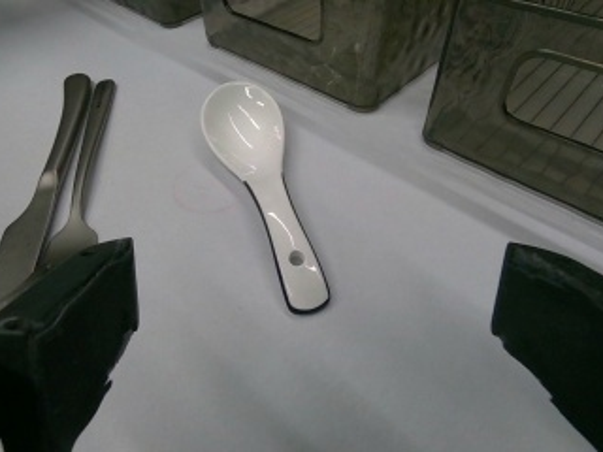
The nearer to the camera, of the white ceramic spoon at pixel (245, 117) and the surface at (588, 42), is the surface at (588, 42).
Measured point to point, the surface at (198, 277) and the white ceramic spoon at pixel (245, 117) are 94 mm apart.
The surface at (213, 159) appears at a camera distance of 216 mm.
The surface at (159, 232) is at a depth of 184 mm.
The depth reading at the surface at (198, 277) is 168 mm.
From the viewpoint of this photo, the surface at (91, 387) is 68 mm away.
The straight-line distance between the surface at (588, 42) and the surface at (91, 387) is 184 mm.
